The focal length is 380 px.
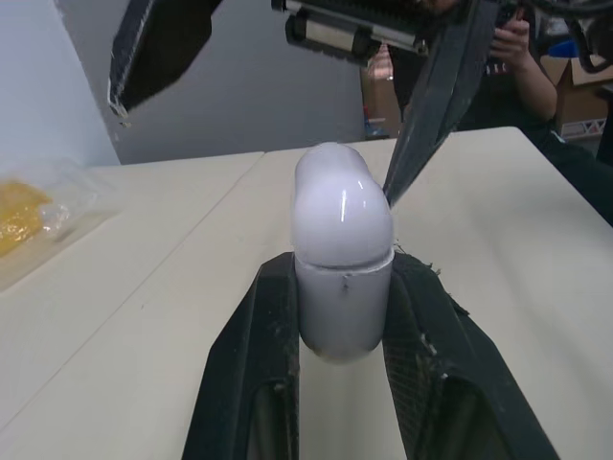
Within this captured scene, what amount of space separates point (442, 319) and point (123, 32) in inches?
3.92

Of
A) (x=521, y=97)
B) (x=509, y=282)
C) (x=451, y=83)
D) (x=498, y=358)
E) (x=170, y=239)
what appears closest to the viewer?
(x=498, y=358)

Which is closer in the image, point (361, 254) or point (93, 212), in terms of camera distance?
point (361, 254)

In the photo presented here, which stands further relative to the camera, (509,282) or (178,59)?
(509,282)

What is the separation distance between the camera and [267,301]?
0.07 meters

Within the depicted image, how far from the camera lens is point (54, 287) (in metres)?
0.38

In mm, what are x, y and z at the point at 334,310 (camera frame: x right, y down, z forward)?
(5, 16, 76)

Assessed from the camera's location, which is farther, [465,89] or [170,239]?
[170,239]

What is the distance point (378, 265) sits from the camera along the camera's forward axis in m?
0.07

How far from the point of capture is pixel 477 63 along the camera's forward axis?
0.11m

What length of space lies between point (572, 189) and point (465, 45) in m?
0.34

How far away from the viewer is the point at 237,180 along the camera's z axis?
55.6 centimetres

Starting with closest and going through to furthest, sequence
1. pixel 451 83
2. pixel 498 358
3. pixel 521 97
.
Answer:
pixel 498 358 < pixel 451 83 < pixel 521 97

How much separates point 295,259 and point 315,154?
0.03 metres

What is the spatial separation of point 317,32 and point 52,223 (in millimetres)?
513

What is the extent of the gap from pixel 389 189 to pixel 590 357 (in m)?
0.19

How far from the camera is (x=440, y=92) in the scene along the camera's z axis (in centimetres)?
10.0

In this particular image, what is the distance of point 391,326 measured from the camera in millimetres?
77

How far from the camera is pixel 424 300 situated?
0.07m

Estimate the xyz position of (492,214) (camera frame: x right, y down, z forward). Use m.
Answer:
(0.171, -0.015, 0.348)

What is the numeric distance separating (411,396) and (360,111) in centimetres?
76.4

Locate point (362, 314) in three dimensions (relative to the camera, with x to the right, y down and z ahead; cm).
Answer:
(1.1, 1.7, 7.6)

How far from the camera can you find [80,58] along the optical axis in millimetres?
793
